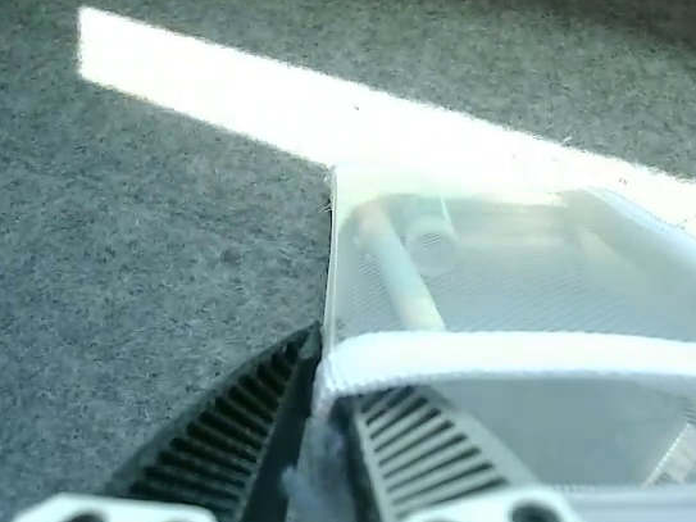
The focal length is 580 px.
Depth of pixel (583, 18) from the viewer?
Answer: 13.7 in.
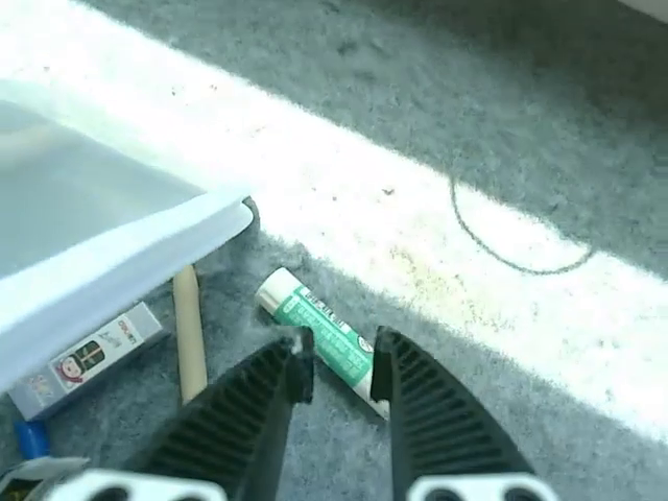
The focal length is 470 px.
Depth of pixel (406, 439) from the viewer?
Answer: 3.5 in.
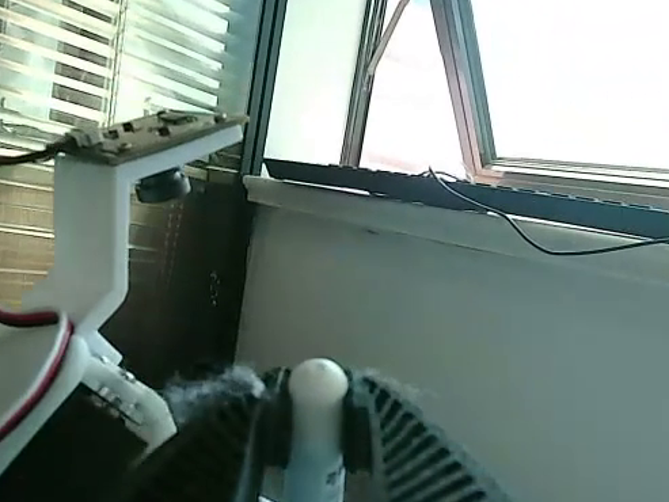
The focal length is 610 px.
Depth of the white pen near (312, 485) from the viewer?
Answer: 4.7 in.
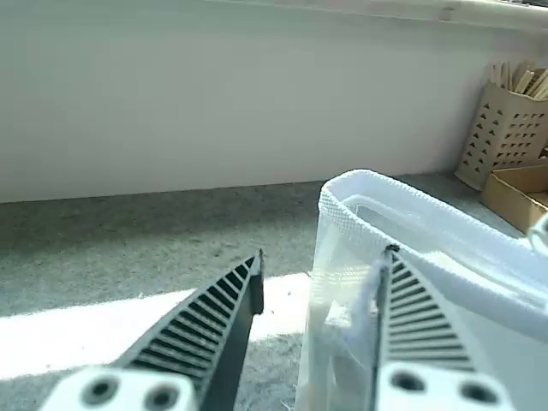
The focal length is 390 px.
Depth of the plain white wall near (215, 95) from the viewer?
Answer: 18.5 in.
